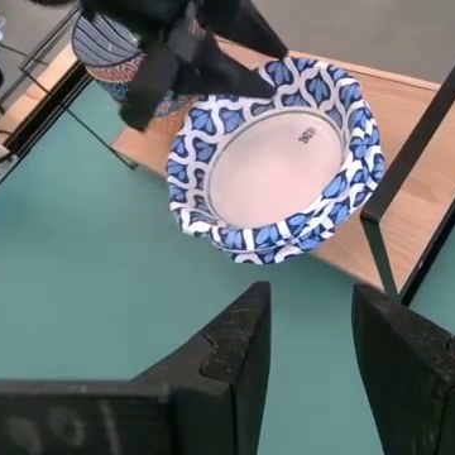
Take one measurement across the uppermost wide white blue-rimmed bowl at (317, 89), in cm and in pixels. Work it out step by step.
True size ~ 16.9 cm
Opposite edges: (176, 217), (371, 112)
Size in the image = sqrt((371 - 176)**2 + (217 - 112)**2) = 221 px
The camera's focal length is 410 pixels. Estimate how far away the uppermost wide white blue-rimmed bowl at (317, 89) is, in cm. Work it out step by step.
Depth = focal length * true size / size in the image = 410 * 16.9 / 221 = 31.4 cm
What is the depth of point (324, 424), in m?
0.344
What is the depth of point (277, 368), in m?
0.379
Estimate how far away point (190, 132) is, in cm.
37.3
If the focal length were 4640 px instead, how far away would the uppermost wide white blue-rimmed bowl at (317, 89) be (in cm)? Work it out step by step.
Depth = focal length * true size / size in the image = 4640 * 16.9 / 221 = 354.8 cm
